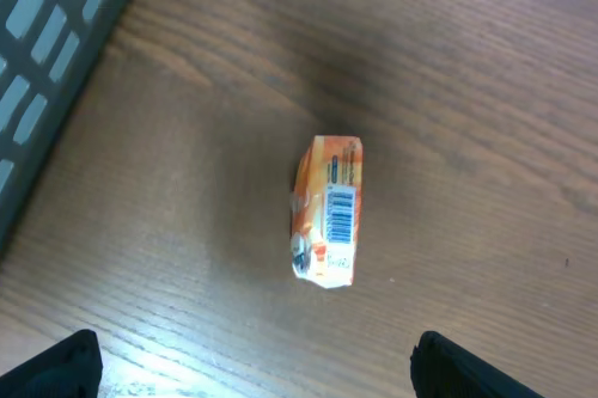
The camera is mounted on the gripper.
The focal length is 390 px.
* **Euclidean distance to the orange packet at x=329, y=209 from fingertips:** 4 inches.
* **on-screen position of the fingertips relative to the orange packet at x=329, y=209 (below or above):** Below.
